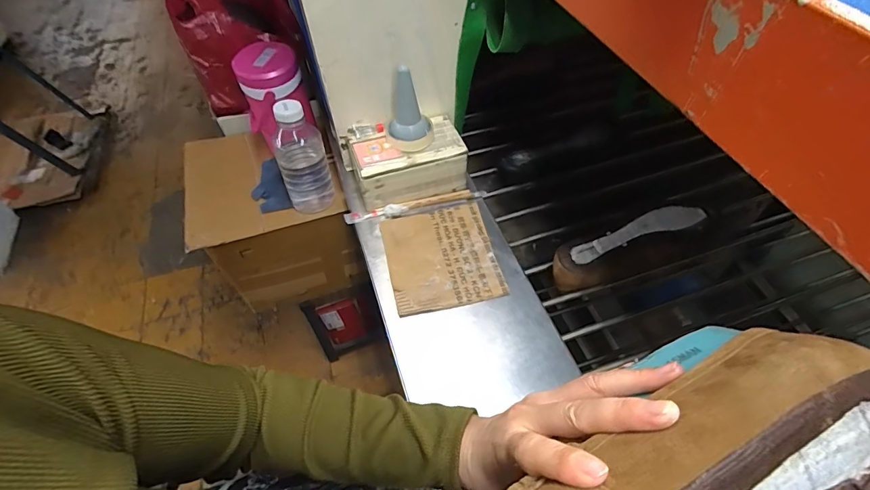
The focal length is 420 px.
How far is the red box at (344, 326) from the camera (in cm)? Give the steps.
Opposite edges: (335, 301), (350, 345)
True span ≈ 14.3 cm
Span in the image = √((350 − 335)² + (345 − 301)²) = 46 px
Distance = focal length × true span / span in the image = 420 × 14.3 / 46 = 130.6 cm
